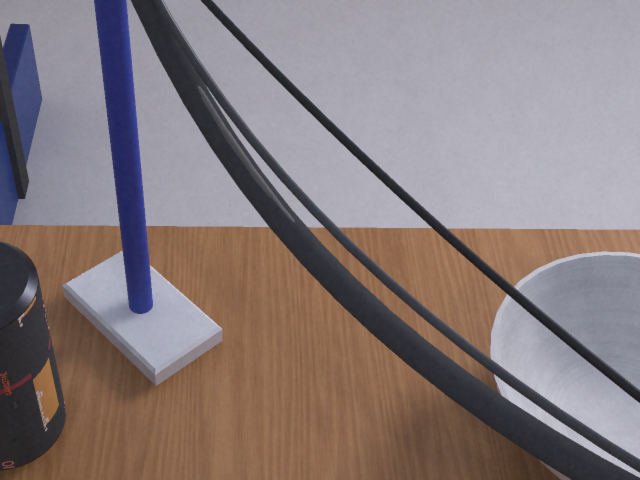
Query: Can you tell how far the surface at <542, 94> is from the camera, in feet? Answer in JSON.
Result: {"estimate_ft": 7.9}
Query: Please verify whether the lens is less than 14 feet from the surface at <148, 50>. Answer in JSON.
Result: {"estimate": true}
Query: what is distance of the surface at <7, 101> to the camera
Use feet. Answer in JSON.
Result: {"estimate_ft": 6.1}
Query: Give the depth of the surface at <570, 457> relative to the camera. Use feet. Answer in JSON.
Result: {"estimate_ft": 1.2}
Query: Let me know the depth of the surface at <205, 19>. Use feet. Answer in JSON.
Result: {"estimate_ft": 8.3}
